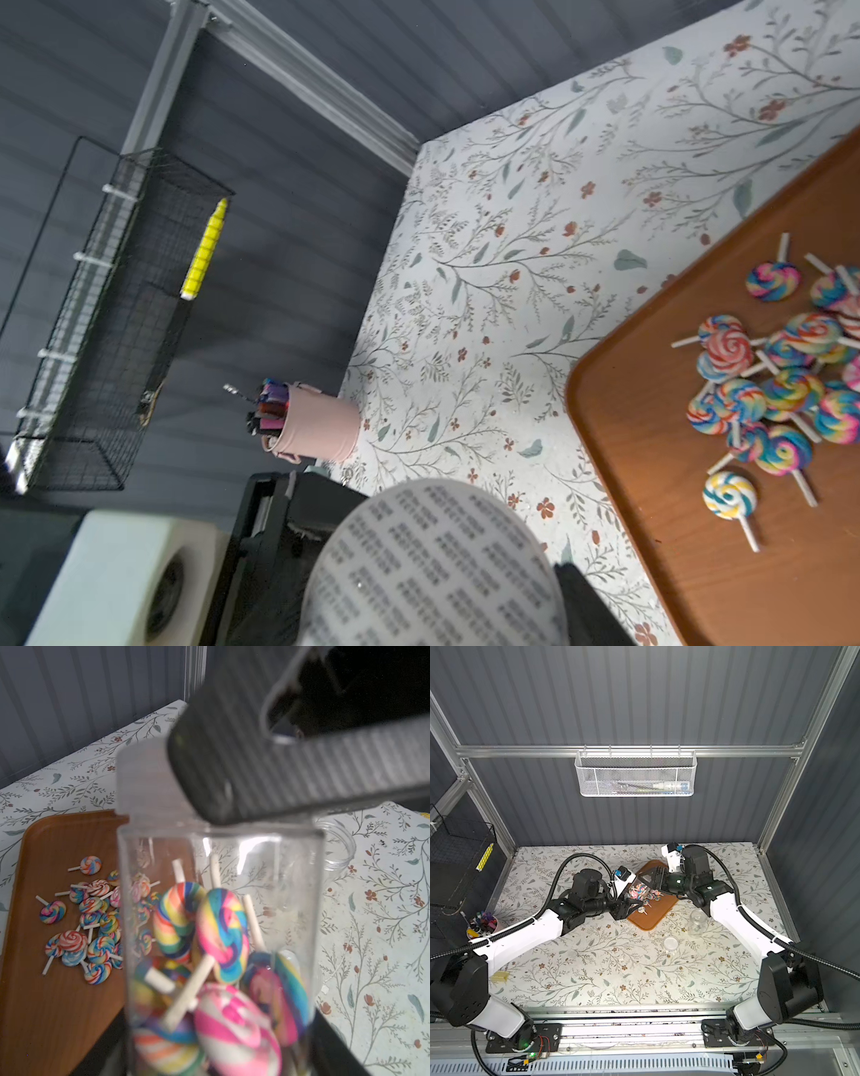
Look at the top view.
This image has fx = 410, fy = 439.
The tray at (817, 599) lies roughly 23.9 cm from the fingertips.
